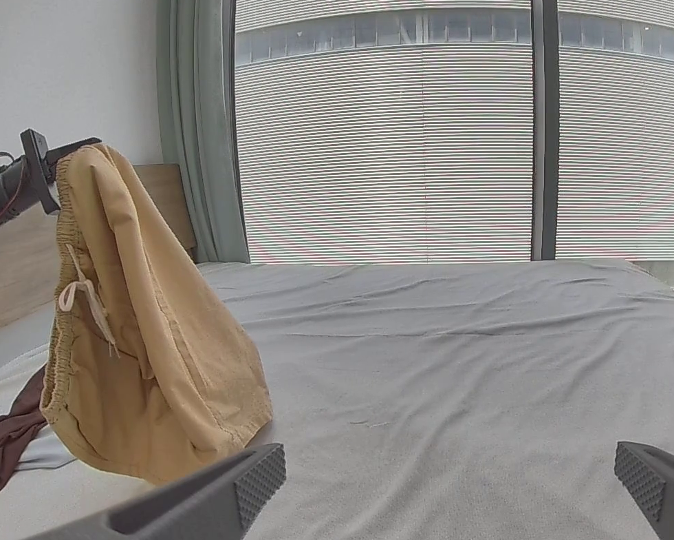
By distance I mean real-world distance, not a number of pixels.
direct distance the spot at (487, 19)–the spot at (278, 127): 3 feet.
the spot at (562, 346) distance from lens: 2 feet.
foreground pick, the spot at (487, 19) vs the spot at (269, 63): The spot at (487, 19).
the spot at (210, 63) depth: 5 feet.
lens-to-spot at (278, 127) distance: 5 feet.
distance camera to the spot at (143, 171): 5 feet.
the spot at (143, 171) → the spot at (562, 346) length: 5 feet.
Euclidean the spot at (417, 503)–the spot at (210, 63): 6 feet.
